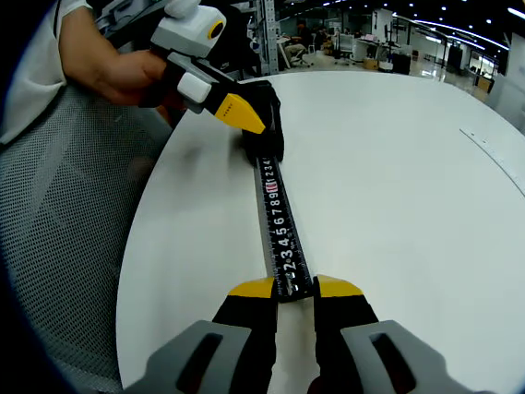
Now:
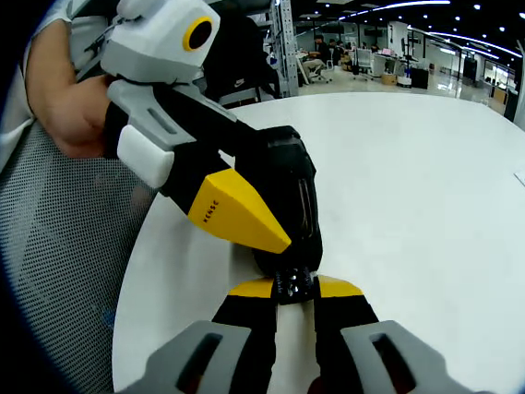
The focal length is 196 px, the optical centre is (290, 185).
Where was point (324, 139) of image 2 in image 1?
[293, 102]
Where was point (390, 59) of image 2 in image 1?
[373, 45]
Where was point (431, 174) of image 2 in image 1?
[372, 121]
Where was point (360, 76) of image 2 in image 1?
[341, 60]
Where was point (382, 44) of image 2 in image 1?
[366, 30]
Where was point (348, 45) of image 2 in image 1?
[331, 30]
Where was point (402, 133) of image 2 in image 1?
[356, 98]
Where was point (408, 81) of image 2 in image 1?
[389, 66]
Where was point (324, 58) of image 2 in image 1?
[306, 43]
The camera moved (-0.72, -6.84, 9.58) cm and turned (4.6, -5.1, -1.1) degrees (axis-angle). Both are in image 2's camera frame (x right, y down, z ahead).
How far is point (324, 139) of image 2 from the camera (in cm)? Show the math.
Match in image 1: (293, 102)
Lens distortion: too large to triangulate
Depth by eye ≈ 28.2 cm
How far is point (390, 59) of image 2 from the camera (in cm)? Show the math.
Match in image 1: (373, 45)
Lens distortion: too large to triangulate
Depth by eye ≈ 352.3 cm
